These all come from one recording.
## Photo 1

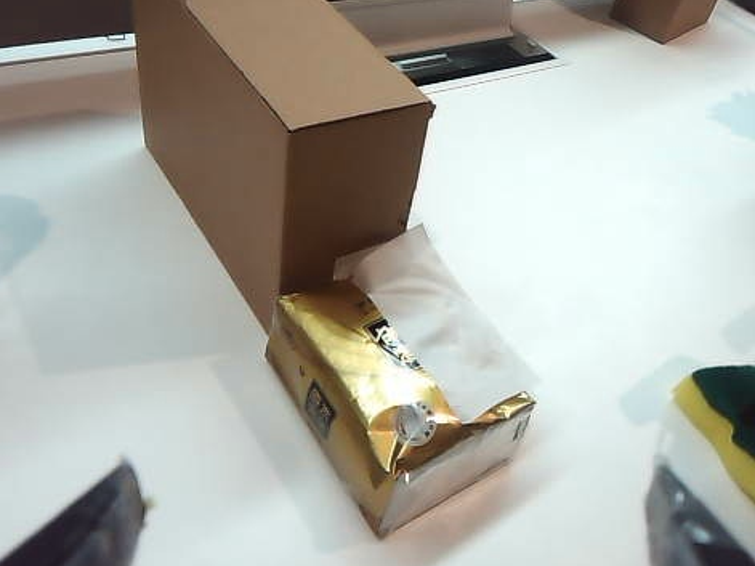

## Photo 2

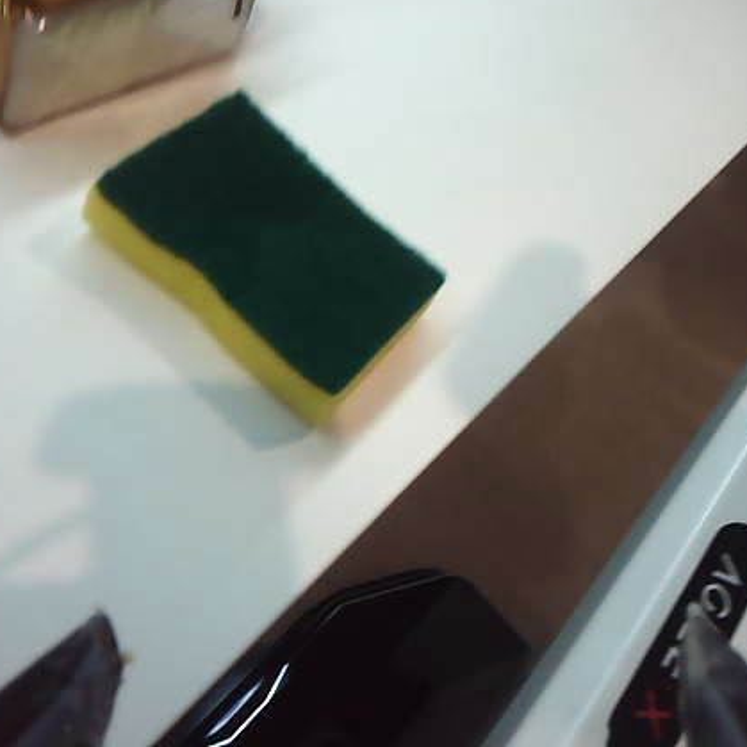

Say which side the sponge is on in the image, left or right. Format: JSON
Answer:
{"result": "left"}
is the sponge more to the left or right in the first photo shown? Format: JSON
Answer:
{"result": "right"}
